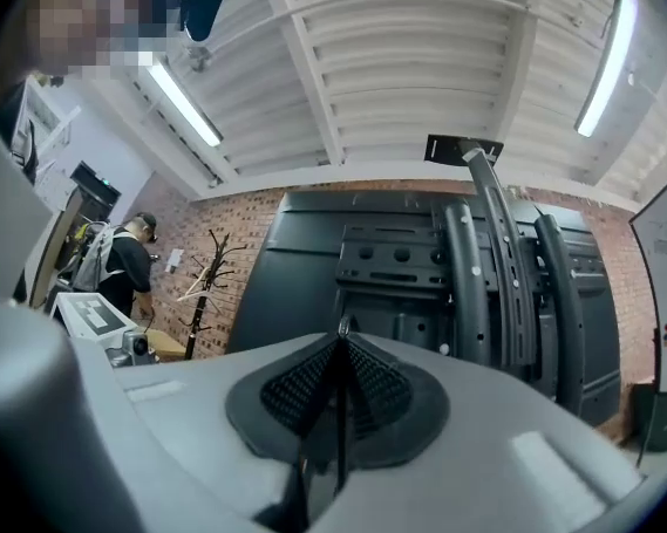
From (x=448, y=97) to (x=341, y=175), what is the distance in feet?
3.733

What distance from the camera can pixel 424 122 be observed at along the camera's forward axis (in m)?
1.121

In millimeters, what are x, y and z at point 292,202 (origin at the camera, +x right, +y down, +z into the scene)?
(-139, -212, 563)

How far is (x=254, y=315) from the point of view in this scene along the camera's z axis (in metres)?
0.420

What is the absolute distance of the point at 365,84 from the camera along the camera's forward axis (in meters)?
0.946

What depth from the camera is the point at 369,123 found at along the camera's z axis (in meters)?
1.264

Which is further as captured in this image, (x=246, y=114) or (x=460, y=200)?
(x=246, y=114)

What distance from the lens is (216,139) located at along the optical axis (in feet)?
3.890

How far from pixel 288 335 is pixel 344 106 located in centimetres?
169.0

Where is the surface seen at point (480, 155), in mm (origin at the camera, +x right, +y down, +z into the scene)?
(384, -287, 325)

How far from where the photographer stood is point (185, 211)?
211.7 centimetres

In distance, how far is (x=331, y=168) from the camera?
1.590m

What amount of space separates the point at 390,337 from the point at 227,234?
1.390 metres

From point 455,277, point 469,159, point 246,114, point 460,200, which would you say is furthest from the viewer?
point 246,114

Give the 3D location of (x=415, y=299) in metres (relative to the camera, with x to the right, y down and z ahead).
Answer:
(0.143, 0.060, 0.293)

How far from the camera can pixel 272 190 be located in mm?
1681

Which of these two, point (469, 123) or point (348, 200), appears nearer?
point (348, 200)

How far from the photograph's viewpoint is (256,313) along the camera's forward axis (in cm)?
42.2

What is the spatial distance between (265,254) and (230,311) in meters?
1.089

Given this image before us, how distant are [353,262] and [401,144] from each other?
168.8cm

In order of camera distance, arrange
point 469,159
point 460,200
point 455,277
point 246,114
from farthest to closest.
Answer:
point 246,114 → point 460,200 → point 469,159 → point 455,277

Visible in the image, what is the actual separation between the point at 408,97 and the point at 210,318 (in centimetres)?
240.9

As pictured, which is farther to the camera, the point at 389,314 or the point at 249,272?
the point at 249,272
